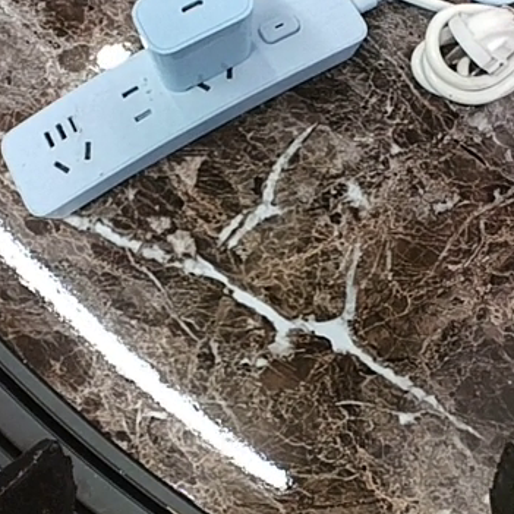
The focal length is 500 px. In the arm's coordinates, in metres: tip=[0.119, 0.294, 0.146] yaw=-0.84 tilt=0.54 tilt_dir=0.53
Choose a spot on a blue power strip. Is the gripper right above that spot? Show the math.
Blue power strip: pixel (123, 120)
Spot straight below the gripper: (252, 359)
Gap right in the image: about -0.056 m
Gap up in the image: about 0.105 m
Image right, in the arm's axes = (cos(yaw), sin(yaw)) = (cos(-0.84), sin(-0.84)) = (0.667, -0.745)
Image up, in the arm's axes = (-sin(yaw), cos(yaw)) = (0.745, 0.667)
Move = gap right * image right + gap up * image up = -0.056 * (0.667, -0.745) + 0.105 * (0.745, 0.667) = (0.041, 0.112) m
Target = tip + move = (0.119, 0.294) + (0.041, 0.112) = (0.160, 0.406) m
Length of the move = sqrt(0.041^2 + 0.112^2) = 0.119 m
Lined up (within 0.02 m)? 0.119 >= 0.02, so no
